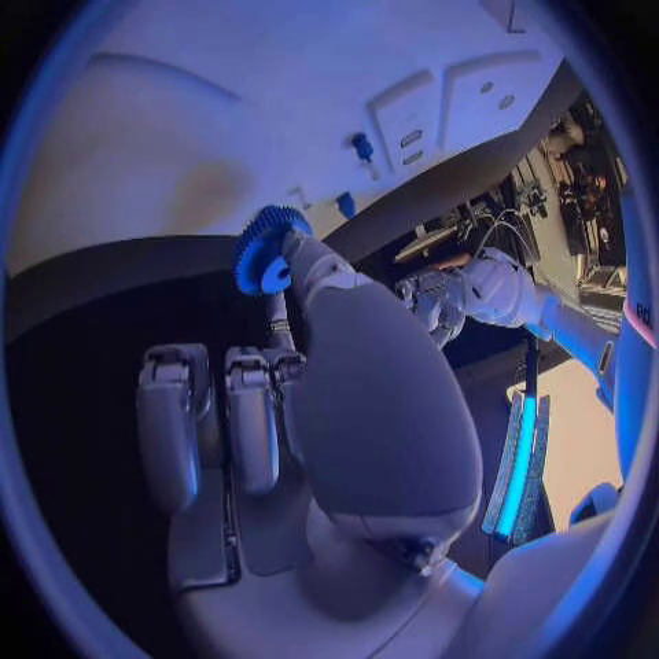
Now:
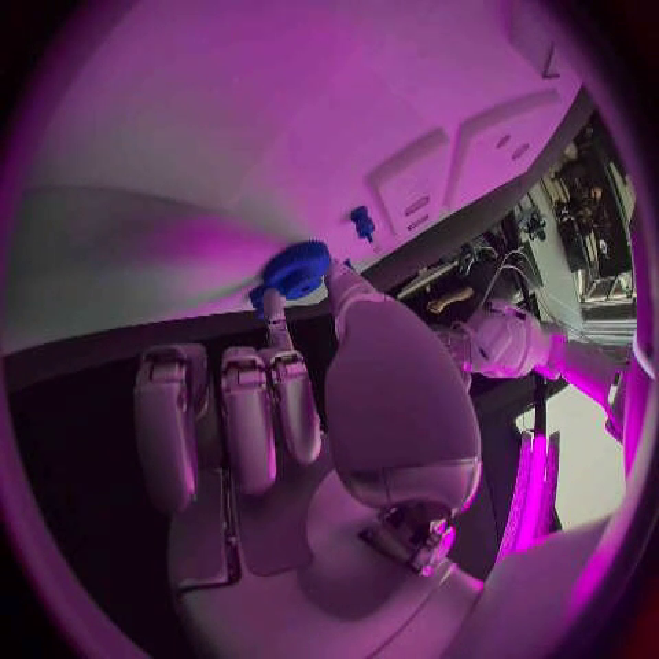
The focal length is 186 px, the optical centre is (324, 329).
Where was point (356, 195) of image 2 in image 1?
[355, 122]
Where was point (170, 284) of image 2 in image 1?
[192, 188]
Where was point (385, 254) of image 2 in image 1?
[381, 194]
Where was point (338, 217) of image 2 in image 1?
[339, 143]
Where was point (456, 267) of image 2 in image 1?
[455, 232]
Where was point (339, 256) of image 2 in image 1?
[338, 187]
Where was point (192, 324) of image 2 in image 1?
[200, 250]
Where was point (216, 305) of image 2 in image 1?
[226, 222]
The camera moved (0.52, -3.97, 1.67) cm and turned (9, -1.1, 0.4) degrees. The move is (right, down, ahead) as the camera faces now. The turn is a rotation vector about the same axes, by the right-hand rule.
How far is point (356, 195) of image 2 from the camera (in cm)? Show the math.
Match in image 1: (355, 122)
Lens distortion: too large to triangulate
Depth by eye ~ 10.7 cm
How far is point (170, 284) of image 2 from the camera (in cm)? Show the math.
Match in image 1: (192, 188)
Lens distortion: too large to triangulate
Depth by eye ~ 9.1 cm
